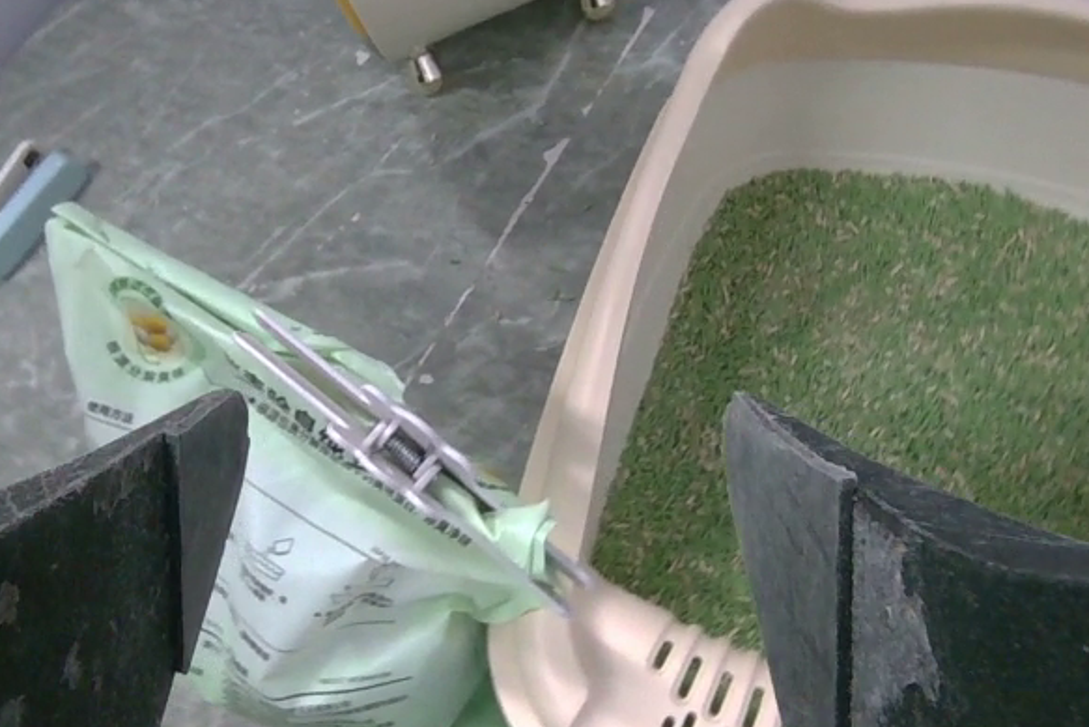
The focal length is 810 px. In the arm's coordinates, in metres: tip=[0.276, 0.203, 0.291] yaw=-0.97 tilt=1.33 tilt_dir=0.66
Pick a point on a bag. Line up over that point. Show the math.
Bag: at (361, 593)
Going straight down, the gripper lands at: (645, 591)
Gap right in the picture ≈ -0.084 m
Gap up in the picture ≈ -0.014 m
Picture right, in the arm's axes = (cos(yaw), sin(yaw)) = (cos(-0.97), sin(-0.97)) = (0.565, -0.825)
Picture up, in the arm's axes = (-sin(yaw), cos(yaw)) = (0.825, 0.565)
Move = gap right * picture right + gap up * picture up = -0.084 * (0.565, -0.825) + (-0.014) * (0.825, 0.565) = (-0.059, 0.061) m
Target = tip + move = (0.276, 0.203) + (-0.059, 0.061) = (0.217, 0.264) m
Length of the move = sqrt((-0.059)^2 + 0.061^2) = 0.085 m
Lined up before the move (within 0.02 m)? 0.085 >= 0.02, so no
